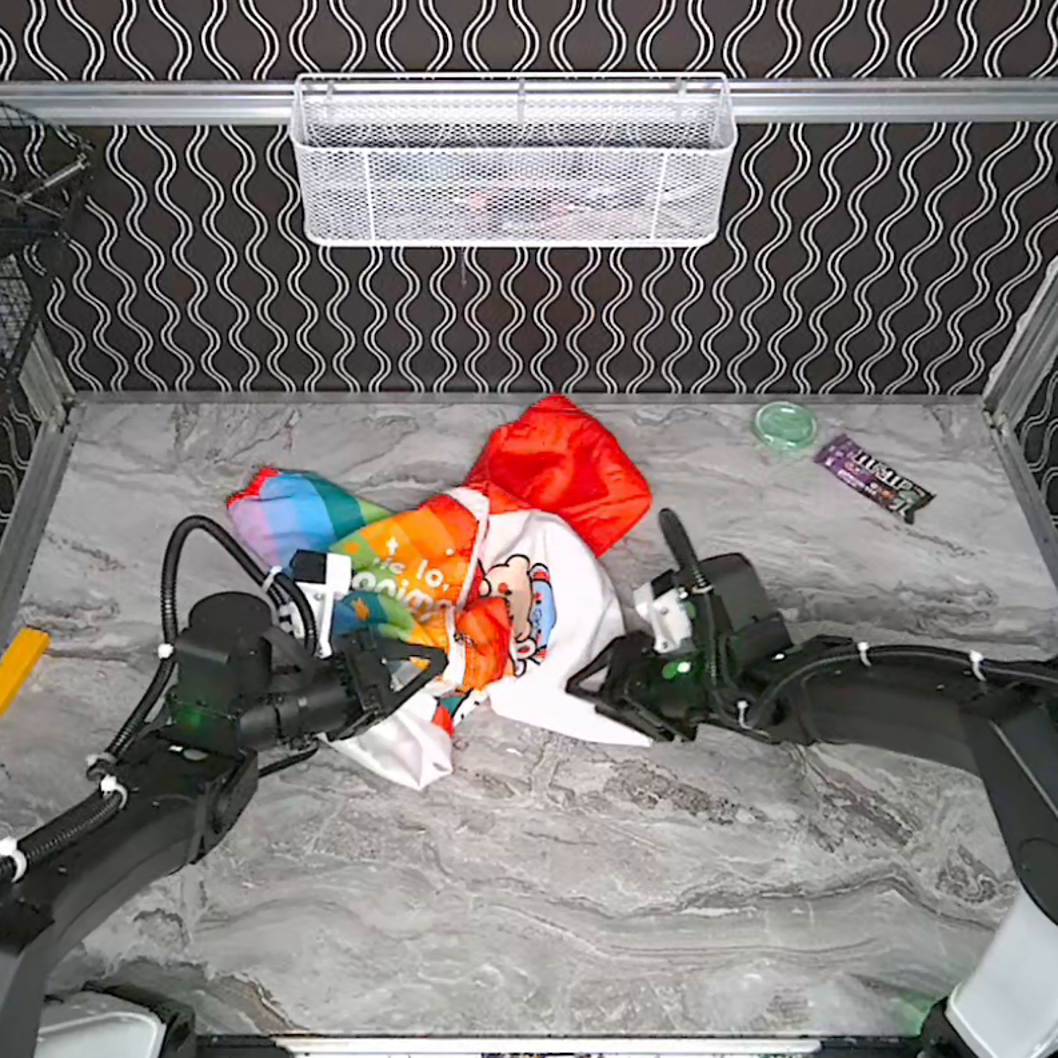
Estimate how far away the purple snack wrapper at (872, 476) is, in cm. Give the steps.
Edges: (821, 444), (923, 508)
Actual size ≈ 13.0 cm
Size in pixels = √((923 - 821)² + (508 - 444)²) = 120 px
Focal length ≈ 1000 px
Distance = focal length × actual size / size in pixels = 1000 × 13.0 / 120 = 108.3 cm
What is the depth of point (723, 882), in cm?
86.4
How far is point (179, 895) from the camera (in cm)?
85.6
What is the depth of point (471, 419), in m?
1.21
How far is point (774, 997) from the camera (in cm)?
80.4
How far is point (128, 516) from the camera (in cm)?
112.0
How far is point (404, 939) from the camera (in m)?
0.83
